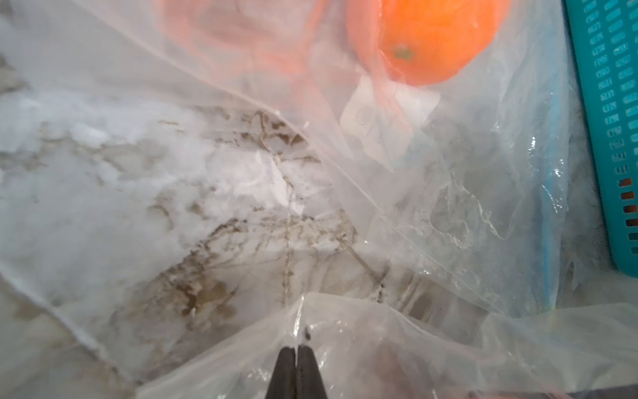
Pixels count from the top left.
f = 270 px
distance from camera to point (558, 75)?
around 26.8 centimeters
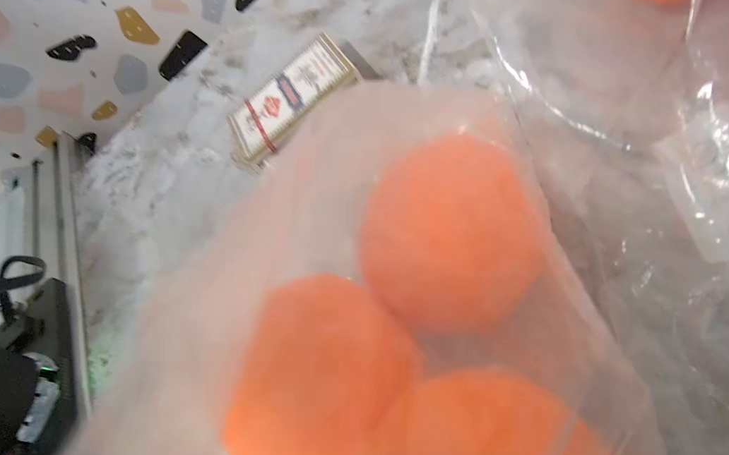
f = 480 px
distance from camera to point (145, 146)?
around 43.5 centimeters
